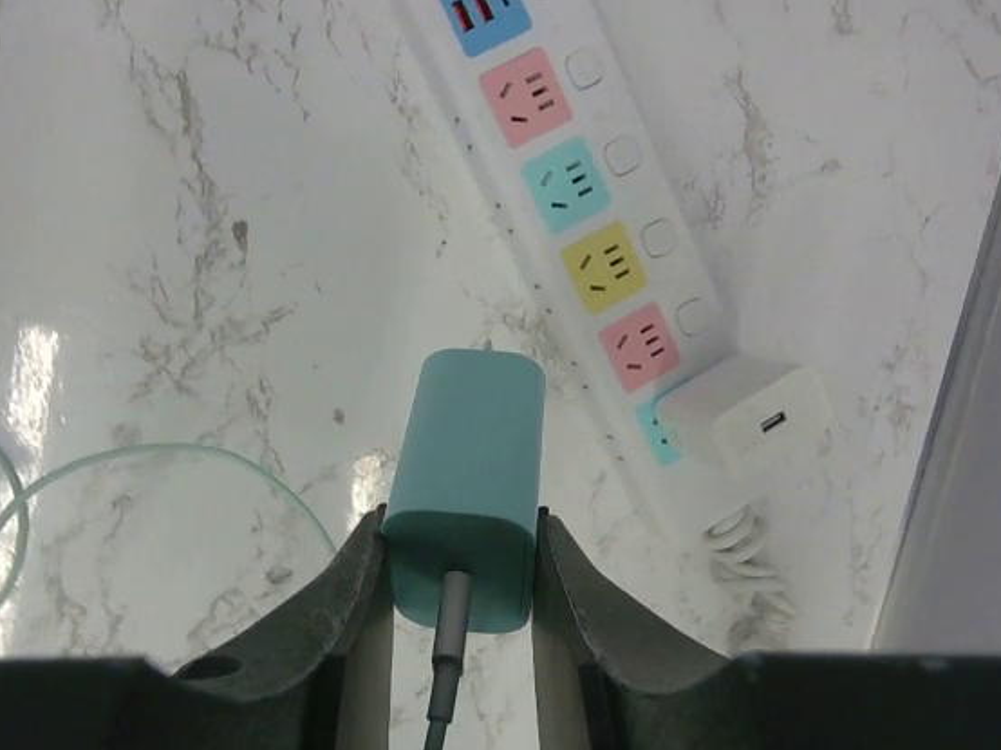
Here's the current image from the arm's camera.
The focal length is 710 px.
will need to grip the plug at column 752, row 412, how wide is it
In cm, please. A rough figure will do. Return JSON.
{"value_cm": 7}
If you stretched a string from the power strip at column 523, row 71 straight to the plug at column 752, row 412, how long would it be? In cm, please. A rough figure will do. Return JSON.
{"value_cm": 18}
